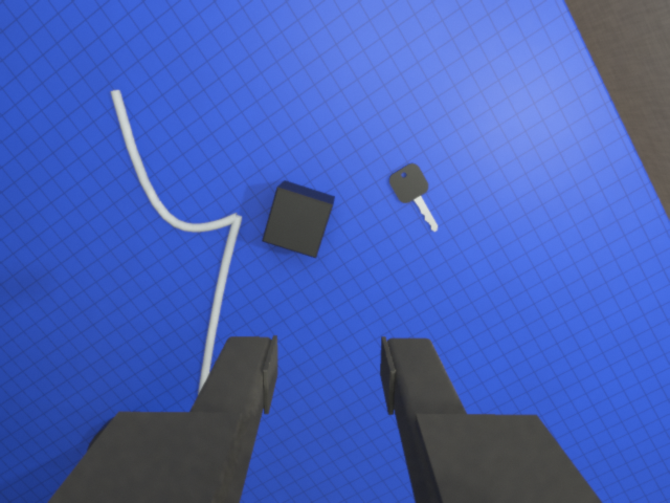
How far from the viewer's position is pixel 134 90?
0.343 metres

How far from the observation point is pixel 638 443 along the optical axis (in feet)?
1.351

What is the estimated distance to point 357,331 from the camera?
391mm

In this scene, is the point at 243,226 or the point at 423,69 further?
the point at 243,226

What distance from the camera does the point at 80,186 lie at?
364mm

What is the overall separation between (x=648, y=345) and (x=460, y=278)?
0.172m

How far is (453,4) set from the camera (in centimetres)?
32.0

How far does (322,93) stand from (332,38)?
0.126 feet

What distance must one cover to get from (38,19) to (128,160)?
11.4 centimetres

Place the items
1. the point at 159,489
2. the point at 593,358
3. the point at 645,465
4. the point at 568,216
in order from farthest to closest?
the point at 645,465
the point at 593,358
the point at 568,216
the point at 159,489

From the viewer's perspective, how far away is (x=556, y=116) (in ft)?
1.110

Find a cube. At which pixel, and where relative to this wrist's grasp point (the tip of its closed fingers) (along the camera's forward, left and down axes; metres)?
[298, 218], offset (0.203, 0.024, -0.051)

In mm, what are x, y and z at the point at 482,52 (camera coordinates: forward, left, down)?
(328, -106, -143)

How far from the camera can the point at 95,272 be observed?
38.4 cm

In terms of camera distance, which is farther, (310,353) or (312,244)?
(310,353)

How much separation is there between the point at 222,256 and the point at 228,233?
0.021 m

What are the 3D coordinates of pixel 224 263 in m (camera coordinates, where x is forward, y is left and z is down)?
(0.371, 0.090, 0.010)

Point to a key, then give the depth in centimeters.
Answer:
(411,189), 35.3 centimeters

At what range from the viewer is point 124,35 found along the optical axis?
0.333 metres
